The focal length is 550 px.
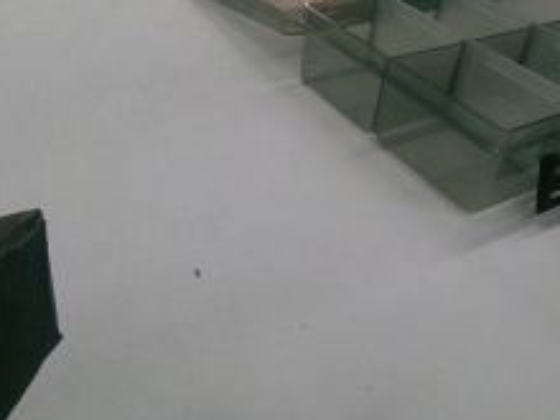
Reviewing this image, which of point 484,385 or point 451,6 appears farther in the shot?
point 451,6

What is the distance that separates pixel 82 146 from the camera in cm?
24.2

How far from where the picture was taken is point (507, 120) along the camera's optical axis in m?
0.248

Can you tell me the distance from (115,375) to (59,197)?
8.6 cm

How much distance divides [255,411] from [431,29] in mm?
203

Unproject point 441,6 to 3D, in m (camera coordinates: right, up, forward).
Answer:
(0.092, 0.116, 0.319)

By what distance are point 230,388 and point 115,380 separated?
3.4 cm

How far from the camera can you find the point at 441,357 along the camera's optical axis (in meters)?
0.174

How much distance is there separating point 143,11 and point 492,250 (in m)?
0.259

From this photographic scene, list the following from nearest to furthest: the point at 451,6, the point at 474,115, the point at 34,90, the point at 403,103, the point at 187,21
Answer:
the point at 474,115
the point at 403,103
the point at 34,90
the point at 451,6
the point at 187,21

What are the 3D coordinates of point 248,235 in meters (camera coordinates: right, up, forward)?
(-0.012, -0.010, 0.209)

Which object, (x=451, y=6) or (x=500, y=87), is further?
(x=451, y=6)

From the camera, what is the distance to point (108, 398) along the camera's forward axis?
15.5 cm

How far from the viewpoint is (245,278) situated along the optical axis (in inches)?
7.56

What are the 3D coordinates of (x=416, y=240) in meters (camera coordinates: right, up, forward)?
(0.052, -0.012, 0.214)

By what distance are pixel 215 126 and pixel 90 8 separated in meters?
0.153

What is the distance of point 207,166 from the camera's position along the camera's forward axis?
0.780 feet

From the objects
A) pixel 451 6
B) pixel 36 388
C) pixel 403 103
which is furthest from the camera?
pixel 451 6

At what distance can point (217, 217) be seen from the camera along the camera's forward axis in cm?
21.4

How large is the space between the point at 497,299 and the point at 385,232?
0.153 ft

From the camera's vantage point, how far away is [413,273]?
0.659 feet

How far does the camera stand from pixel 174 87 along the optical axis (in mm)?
285

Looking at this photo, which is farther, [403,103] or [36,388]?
[403,103]
